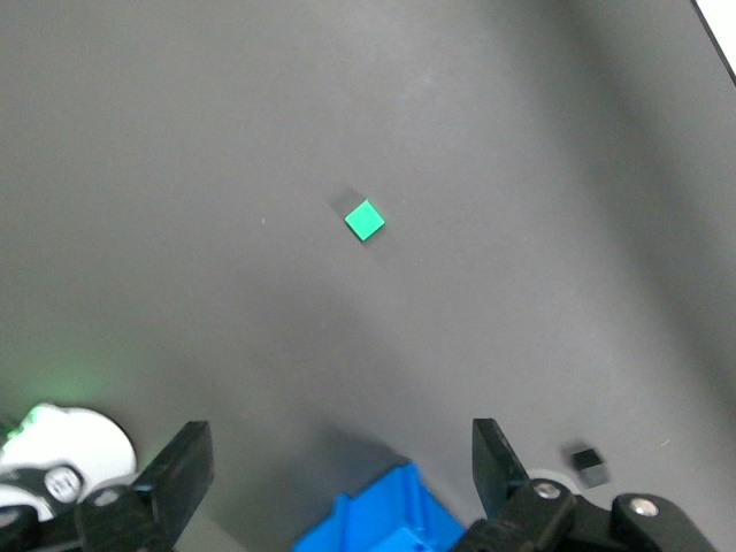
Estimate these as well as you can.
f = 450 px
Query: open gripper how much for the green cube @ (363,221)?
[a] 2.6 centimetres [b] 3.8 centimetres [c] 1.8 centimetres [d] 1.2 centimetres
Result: [b] 3.8 centimetres
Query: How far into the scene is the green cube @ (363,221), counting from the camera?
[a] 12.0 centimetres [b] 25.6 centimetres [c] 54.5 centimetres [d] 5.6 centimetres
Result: [c] 54.5 centimetres
